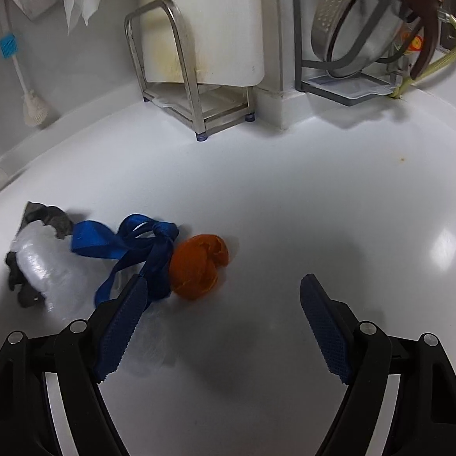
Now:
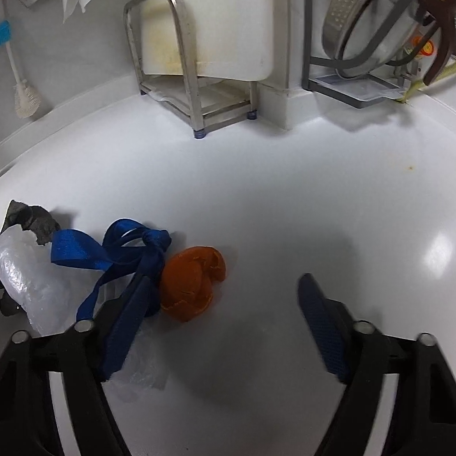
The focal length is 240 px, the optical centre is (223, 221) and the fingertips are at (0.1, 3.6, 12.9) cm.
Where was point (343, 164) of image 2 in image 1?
[337, 159]
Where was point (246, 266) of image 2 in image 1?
[248, 253]
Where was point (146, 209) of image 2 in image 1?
[155, 205]
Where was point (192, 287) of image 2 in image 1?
[198, 269]
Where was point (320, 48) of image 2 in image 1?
[310, 51]
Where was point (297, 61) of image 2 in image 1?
[289, 65]
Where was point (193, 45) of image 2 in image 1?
[191, 54]
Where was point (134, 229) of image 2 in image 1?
[145, 223]
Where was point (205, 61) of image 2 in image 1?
[204, 69]
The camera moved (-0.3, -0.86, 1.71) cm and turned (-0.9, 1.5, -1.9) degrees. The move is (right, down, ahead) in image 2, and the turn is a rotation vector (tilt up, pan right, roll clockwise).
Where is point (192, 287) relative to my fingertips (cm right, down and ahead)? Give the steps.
Same point in image 1: (198, 269)
Lens distortion: small
Without the rotation = (198, 269) rotated by (0.9, -1.5, 1.9) degrees = (190, 264)
Disparity in y = 264 - 287 = -23 px
Pixels from centre = 264 - 221 = 43 px
Depth = (focal length · move down - pixels from centre · move ahead) / disparity = (240 · (-0.86) - 43 · 1.71) / (-23) = (-206.4 - 73.53) / (-23) = -279.93 / (-23) = 12.2 cm
Right of the camera = (x - centre x) · depth / focal length = (192 - 223) · 12.2 / 240 = -1.6 cm
Down from the camera = (y - centre y) · depth / focal length = (287 - 221) · 12.2 / 240 = 3.4 cm
From the fingertips = (right, down, depth) - fingertips = (-1.6, 3.4, 12.2) - (0.1, 3.6, 12.9) = (-1.7, -0.2, -0.7) cm
Between the fingers? yes
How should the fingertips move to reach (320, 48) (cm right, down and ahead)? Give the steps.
Same point in image 1: (310, 51)
Lens distortion: too large to triangulate
Depth ≈ 18.2 cm
Right of the camera ≈ 9.9 cm
Down from the camera ≈ -17.6 cm
From the fingertips = (right, down, depth) - fingertips = (9.9, -17.6, 18.2) - (0.1, 3.6, 12.9) = (9.8, -21.2, 5.3) cm
Between the fingers? no
